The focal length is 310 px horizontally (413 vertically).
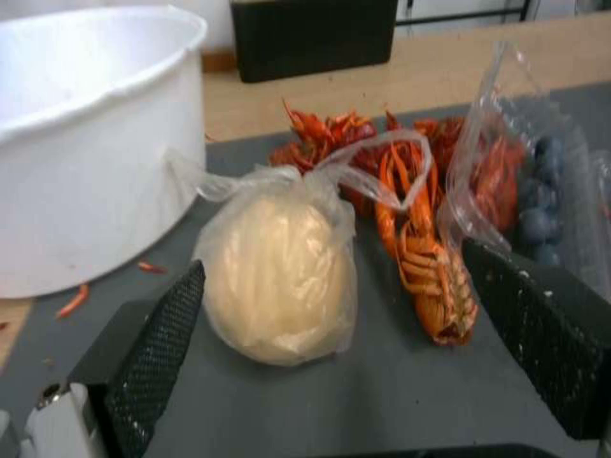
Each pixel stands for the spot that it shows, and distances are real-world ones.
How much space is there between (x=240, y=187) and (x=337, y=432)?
0.105 m

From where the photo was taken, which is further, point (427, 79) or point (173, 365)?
point (427, 79)

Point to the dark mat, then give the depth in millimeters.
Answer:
(382,394), 152 millimeters

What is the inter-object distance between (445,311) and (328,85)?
31.8 centimetres

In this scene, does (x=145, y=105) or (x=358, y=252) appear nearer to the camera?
(x=145, y=105)

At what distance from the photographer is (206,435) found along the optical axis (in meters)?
0.143

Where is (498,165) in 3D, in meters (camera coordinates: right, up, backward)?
(0.147, 0.038, -0.231)

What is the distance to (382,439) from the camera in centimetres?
13.9

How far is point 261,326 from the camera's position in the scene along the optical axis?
0.141 meters

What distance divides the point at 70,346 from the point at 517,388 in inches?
9.42

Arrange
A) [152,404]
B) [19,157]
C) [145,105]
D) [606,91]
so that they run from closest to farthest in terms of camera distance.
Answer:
[152,404], [19,157], [145,105], [606,91]

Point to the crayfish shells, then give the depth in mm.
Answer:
(426, 267), 164 mm

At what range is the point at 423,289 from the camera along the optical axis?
16.0 centimetres

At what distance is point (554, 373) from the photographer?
0.077 m

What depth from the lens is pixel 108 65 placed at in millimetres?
297

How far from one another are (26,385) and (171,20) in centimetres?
23.4

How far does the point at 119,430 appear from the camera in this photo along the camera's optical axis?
69mm

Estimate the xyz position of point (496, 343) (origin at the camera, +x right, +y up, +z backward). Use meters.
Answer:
(0.105, -0.045, -0.167)

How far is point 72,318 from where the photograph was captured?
188mm
